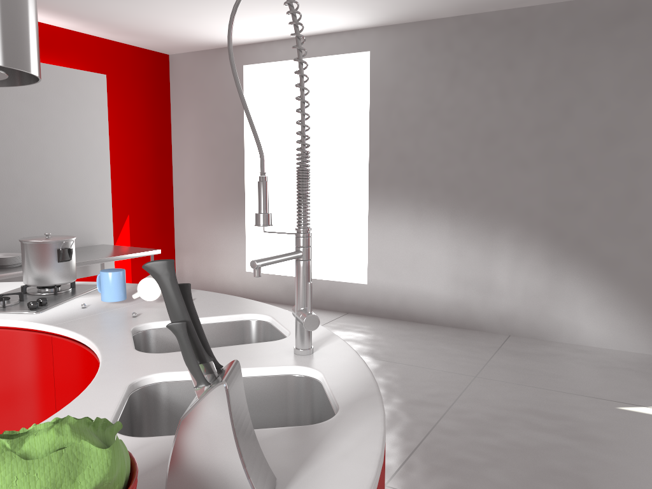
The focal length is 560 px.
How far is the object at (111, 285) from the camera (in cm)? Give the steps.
Edge pixels: (110, 268), (110, 302)
Physical size ≈ 11.3 cm
Size in pixels = 302 - 268 = 34 px
Depth = focal length * physical size / size in pixels = 560 * 11.3 / 34 = 186.1 cm
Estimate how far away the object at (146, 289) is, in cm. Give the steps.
Edge pixels: (132, 294), (161, 294)
Physical size ≈ 9.6 cm
Size in pixels = 161 - 132 = 29 px
Depth = focal length * physical size / size in pixels = 560 * 9.6 / 29 = 185.4 cm
